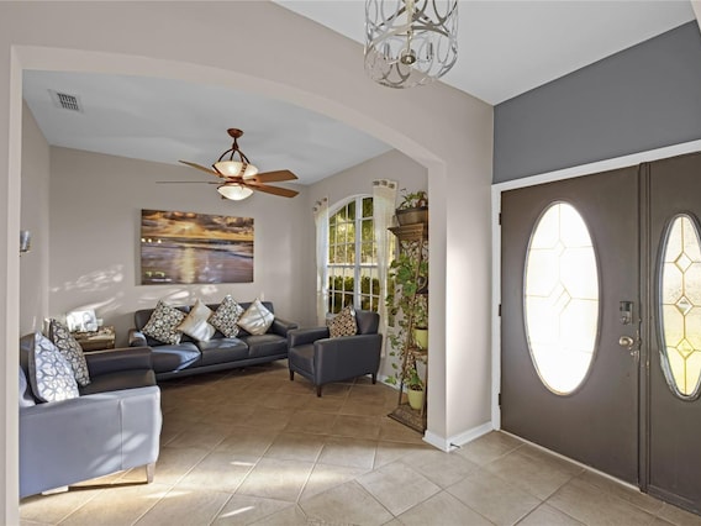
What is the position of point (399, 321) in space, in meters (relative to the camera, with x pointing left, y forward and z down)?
(-0.56, 4.13, 0.67)

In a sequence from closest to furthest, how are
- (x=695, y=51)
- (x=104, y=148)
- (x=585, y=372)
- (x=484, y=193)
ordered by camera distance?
(x=695, y=51)
(x=585, y=372)
(x=484, y=193)
(x=104, y=148)

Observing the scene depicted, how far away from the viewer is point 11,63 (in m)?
1.39

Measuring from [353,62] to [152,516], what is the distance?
2.98 meters

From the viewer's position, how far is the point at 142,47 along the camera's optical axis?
1.64m

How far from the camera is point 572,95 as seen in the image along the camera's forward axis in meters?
2.65

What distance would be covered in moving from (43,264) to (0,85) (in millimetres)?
3384

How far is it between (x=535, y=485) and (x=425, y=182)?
2807 millimetres

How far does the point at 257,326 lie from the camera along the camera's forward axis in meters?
4.98

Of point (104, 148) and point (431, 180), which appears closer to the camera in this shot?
point (431, 180)

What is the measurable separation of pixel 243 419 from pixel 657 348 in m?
3.23

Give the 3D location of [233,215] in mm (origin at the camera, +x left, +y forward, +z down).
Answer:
(1782, 5411, -723)

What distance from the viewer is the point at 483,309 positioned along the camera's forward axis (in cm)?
308

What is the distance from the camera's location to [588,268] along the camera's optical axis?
2594mm

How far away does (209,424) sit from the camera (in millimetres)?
3213

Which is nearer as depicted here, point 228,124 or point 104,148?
point 228,124

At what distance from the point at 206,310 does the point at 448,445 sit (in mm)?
3411

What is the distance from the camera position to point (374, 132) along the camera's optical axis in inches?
101

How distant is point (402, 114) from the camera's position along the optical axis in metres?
2.56

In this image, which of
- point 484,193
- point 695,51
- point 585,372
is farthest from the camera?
point 484,193

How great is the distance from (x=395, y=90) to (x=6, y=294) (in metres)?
2.40

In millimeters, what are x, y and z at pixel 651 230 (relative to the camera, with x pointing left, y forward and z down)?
(-1885, 2290, -205)

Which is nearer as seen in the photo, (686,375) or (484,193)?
(686,375)
